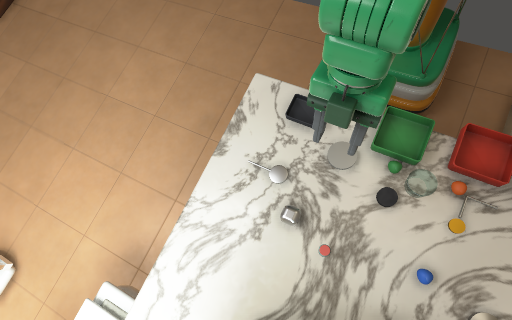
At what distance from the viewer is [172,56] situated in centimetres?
202.7

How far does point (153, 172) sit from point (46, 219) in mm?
705

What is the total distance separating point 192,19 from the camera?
2.092m

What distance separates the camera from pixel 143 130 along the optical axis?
1.894 metres

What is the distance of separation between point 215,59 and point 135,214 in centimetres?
105.5

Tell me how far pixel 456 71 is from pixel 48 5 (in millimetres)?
2883

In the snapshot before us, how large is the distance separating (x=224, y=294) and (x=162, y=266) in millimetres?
170

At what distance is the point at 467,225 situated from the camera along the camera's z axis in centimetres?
66.2

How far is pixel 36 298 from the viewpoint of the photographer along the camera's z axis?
169.1 centimetres

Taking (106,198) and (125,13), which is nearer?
(106,198)

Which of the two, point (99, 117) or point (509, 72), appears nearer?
point (509, 72)

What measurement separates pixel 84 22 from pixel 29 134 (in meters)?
0.905

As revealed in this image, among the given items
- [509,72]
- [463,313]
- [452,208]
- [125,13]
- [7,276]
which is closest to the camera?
[463,313]

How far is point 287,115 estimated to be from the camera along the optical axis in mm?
811

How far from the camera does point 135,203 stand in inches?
69.09

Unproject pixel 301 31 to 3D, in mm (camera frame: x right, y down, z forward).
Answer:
(280, -790, 1900)

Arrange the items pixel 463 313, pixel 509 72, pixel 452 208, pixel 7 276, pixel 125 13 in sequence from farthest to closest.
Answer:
pixel 125 13
pixel 7 276
pixel 509 72
pixel 452 208
pixel 463 313

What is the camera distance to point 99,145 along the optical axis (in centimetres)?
192.0

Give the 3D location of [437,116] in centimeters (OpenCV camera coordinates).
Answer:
(93.3, -22.4, 158.9)

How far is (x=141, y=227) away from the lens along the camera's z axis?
170.4 centimetres

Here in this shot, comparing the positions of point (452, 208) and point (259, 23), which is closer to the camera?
point (452, 208)

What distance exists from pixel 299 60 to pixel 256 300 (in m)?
1.485

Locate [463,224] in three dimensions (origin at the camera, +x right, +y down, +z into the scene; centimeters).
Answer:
(44.3, 13.8, 65.9)
